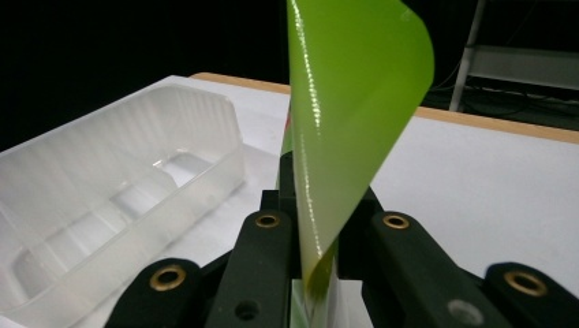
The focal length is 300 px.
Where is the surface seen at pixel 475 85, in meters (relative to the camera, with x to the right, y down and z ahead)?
(1.022, -0.428, 1.612)

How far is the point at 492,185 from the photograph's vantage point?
286 millimetres

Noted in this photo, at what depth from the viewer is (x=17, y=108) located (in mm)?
817

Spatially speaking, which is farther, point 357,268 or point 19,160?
point 19,160

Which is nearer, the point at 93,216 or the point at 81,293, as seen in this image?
the point at 81,293

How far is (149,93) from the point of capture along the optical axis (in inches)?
13.62

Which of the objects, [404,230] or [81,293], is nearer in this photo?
[404,230]

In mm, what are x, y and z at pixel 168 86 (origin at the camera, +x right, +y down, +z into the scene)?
(-141, -90, 346)

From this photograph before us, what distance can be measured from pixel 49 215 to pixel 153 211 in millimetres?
143

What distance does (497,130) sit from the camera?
366mm

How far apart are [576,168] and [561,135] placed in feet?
0.237

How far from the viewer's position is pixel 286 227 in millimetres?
71

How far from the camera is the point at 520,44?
1273 millimetres

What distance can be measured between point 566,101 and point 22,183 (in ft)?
7.063

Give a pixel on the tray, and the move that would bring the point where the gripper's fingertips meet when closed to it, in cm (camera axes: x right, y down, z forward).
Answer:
(103, 185), offset (-21.3, 1.7, 21.1)

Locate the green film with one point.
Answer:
(348, 88)

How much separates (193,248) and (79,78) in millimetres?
955

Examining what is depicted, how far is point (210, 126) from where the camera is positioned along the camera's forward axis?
0.336 m

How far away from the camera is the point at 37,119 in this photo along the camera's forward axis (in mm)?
864
